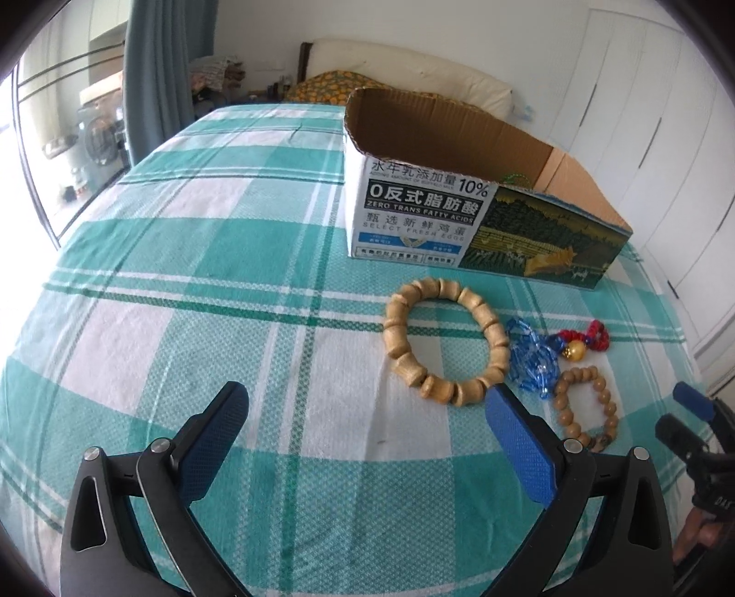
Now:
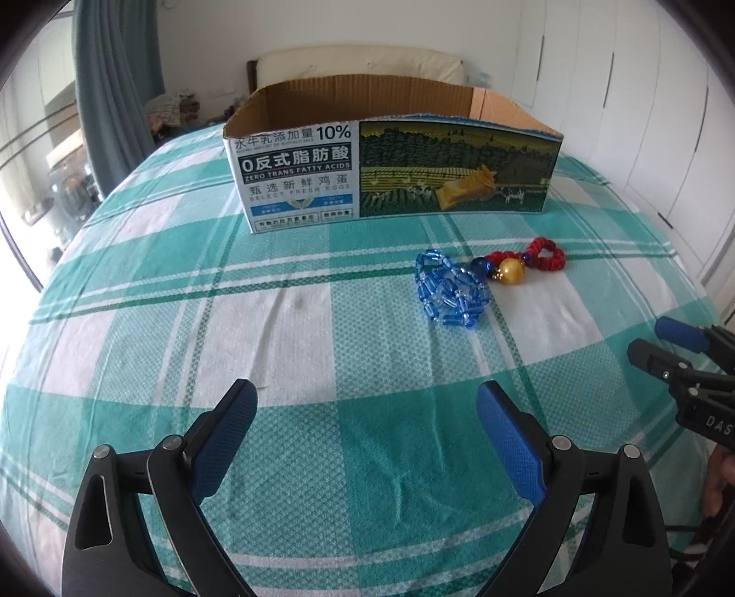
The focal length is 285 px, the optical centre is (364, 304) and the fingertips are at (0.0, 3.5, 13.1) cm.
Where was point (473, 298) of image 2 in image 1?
[549, 372]
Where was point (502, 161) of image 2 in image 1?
[584, 246]
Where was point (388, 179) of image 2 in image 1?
[496, 242]
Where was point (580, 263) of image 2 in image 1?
[617, 345]
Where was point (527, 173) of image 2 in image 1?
[596, 258]
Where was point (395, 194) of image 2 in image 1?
[495, 255]
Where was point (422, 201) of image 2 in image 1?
[513, 266]
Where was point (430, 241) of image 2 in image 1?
[516, 307]
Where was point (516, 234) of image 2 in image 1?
[576, 311]
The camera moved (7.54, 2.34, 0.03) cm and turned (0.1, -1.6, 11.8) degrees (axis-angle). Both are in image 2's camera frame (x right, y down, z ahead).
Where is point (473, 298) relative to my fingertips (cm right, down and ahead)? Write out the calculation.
Same point in image 1: (549, 372)
Lens distortion: too large to triangulate
Depth by eye ≈ 15.4 cm
Right of the camera ≈ 6.2 cm
Down from the camera ≈ -0.3 cm
From the fingertips = (right, down, depth) - fingertips = (6.2, -0.3, 15.4) - (0.0, 3.5, 13.1) = (6.2, -3.8, 2.3) cm
If I closed now, would that point be between the fingertips? no
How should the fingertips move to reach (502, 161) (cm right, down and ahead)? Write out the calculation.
Same point in image 1: (584, 246)
Lens distortion: too large to triangulate
Depth by eye ≈ 18.7 cm
Right of the camera ≈ 11.0 cm
Down from the camera ≈ -11.4 cm
From the fingertips = (right, down, depth) - fingertips = (11.0, -11.4, 18.7) - (0.0, 3.5, 13.1) = (11.0, -14.9, 5.6) cm
If I closed now, would that point be between the fingertips? no
